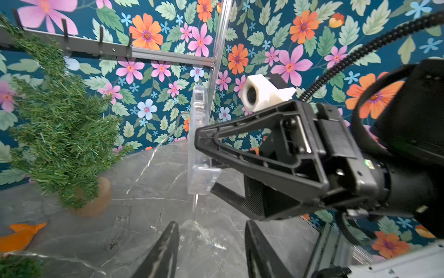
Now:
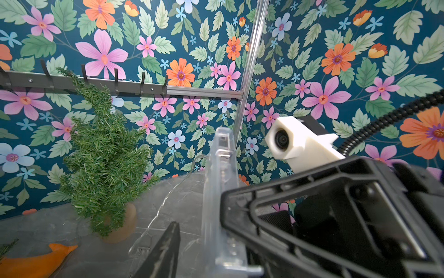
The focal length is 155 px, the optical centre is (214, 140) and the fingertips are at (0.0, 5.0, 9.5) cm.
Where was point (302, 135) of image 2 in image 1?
[267, 91]
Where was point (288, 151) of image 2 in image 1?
[256, 104]
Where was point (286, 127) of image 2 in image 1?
[254, 85]
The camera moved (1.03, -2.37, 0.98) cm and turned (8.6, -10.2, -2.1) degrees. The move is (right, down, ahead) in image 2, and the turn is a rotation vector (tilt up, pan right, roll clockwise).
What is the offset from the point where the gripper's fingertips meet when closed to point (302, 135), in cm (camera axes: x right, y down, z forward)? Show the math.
Match in image 1: (267, 91)
Lens distortion: small, but non-square pixels can throw off triangulation
Depth ≈ 14.7 cm
Right of the camera = (x - centre x) × depth / focal length = (302 - 214) × 14.7 / 155 = 8.3 cm
Down from the camera = (y - centre y) × depth / focal length = (135 - 140) × 14.7 / 155 = -0.5 cm
From the fingertips = (right, down, depth) - fingertips = (8.3, -0.5, 14.7) - (0.0, 5.0, 9.5) = (8.3, -5.5, 5.2) cm
Is that point where the fingertips would close? no
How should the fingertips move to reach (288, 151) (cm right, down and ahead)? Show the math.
Match in image 1: (256, 104)
Lens distortion: small, but non-square pixels can throw off triangulation
Depth ≈ 15.0 cm
Right of the camera = (x - centre x) × depth / focal length = (288 - 214) × 15.0 / 155 = 7.2 cm
Down from the camera = (y - centre y) × depth / focal length = (151 - 140) × 15.0 / 155 = 1.1 cm
From the fingertips = (right, down, depth) - fingertips = (7.2, 1.1, 15.0) - (0.0, 5.0, 9.5) = (7.2, -3.9, 5.5) cm
Is that point where the fingertips would close? no
